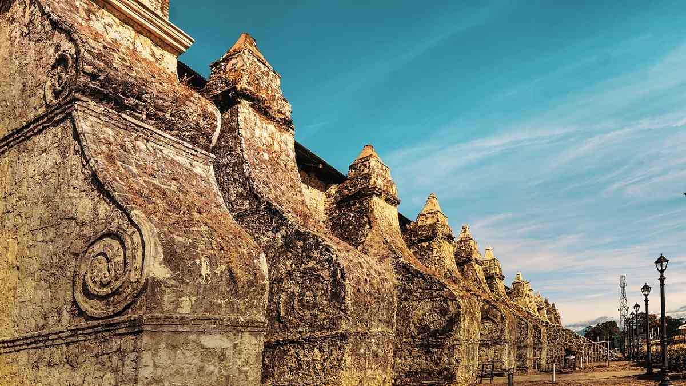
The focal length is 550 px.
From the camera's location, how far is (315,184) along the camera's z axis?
11.4 m

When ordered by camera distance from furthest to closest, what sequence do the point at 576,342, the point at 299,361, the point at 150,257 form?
the point at 576,342 > the point at 299,361 > the point at 150,257

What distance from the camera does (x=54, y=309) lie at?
14.3 ft

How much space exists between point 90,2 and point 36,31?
617mm

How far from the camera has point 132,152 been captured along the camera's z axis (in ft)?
16.1

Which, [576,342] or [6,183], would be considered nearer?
[6,183]

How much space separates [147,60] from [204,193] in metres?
1.75

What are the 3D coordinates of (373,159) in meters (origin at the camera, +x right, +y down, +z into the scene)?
(0.61, -0.66, 10.84)

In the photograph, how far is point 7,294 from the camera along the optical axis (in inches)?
192

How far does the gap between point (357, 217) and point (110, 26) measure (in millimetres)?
5693

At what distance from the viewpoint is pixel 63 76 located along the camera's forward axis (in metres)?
4.85

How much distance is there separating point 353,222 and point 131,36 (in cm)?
547

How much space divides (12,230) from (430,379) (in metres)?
6.88

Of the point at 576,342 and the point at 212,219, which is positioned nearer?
the point at 212,219

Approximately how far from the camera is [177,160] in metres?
5.36

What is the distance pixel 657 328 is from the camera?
65.9 m

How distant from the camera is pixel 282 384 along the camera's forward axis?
6211mm

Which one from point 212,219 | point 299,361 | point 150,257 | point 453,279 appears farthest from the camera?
point 453,279

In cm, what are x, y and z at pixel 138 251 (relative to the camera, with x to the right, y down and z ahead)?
(-147, 42, 392)

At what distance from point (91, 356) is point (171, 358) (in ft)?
2.00

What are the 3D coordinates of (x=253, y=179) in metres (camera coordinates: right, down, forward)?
(-1.12, -0.17, 6.85)

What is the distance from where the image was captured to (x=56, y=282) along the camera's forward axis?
14.6ft

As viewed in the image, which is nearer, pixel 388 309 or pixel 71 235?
pixel 71 235
